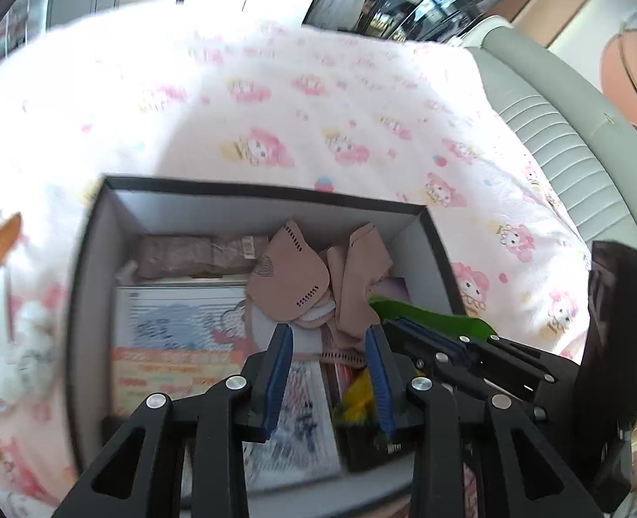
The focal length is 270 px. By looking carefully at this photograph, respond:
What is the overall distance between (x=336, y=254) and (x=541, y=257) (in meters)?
0.387

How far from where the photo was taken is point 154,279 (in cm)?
20.2

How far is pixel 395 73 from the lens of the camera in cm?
71.7

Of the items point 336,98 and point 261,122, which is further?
point 336,98

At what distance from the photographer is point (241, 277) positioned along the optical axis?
22.9 cm

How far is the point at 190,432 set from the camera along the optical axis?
0.064 meters

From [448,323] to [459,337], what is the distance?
3.8 cm

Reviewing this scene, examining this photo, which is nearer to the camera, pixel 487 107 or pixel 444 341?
pixel 444 341

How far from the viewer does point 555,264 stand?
1.114 feet

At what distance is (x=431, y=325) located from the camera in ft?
0.630

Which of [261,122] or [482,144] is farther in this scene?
[482,144]

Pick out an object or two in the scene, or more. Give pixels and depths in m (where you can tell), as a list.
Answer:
- brown packet (192,253): 0.218 m
- grey padded headboard (562,129)
- black cardboard box (258,192): 0.202 m
- green packet (430,317): 0.191 m
- pink cartoon-print cover (284,107): 0.427 m

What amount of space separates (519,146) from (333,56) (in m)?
0.634

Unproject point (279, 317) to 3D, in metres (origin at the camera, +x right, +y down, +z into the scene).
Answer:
(-0.032, 0.047, 0.214)

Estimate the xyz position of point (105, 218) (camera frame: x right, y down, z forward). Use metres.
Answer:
(-0.158, -0.031, 0.154)

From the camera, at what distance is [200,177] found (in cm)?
29.5

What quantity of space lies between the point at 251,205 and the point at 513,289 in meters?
0.396

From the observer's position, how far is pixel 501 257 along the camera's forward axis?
375 mm
